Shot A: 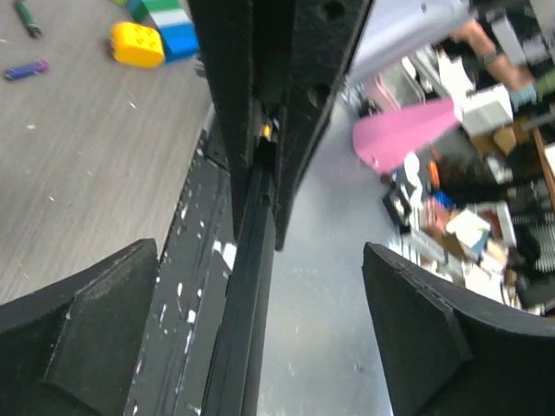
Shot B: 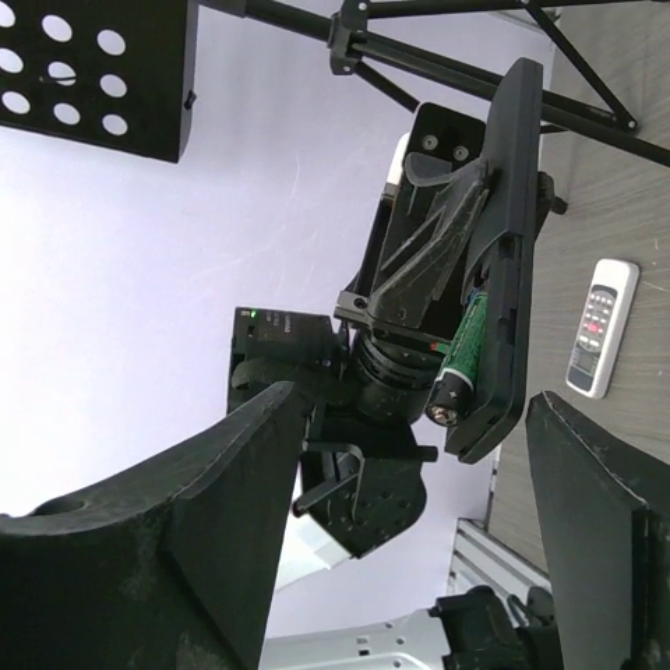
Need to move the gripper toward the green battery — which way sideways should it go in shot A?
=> left
